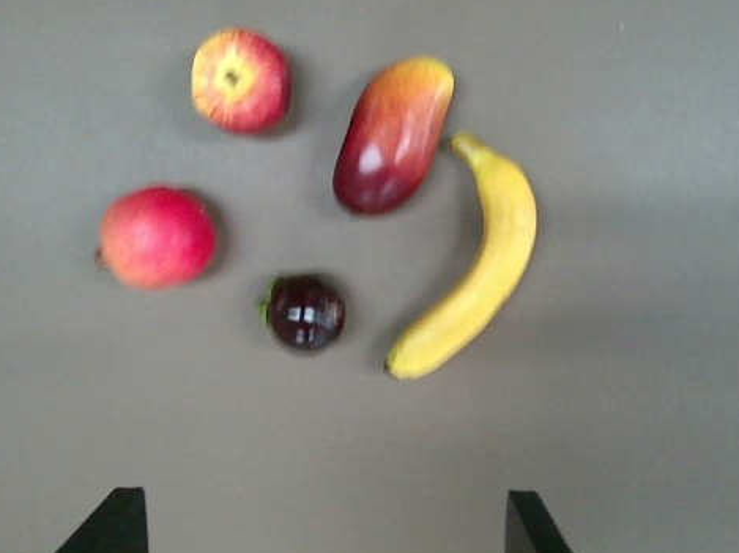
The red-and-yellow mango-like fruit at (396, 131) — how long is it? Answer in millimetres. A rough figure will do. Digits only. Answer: 116
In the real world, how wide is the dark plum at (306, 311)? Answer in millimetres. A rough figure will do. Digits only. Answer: 59
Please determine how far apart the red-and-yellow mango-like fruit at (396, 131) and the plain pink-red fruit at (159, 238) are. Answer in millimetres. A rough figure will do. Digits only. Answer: 178
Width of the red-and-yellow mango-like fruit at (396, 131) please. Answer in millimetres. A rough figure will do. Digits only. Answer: 64
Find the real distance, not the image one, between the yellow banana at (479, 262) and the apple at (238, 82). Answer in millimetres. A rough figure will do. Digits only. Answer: 211
